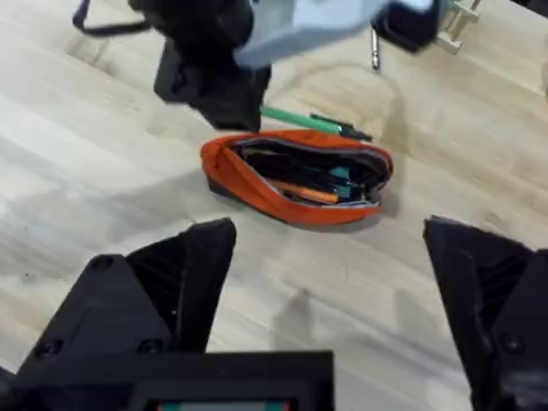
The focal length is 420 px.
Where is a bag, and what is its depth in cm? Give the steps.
Pixel: (311, 176)
Edge pixels: (207, 176), (391, 176)
Size in pixels = 391 - 207 = 184 px
True size ≈ 22.0 cm
Depth = focal length * true size / size in pixels = 420 * 22.0 / 184 = 50.2 cm
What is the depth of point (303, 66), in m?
0.591
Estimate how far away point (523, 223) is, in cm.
55.8
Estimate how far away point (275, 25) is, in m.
0.248
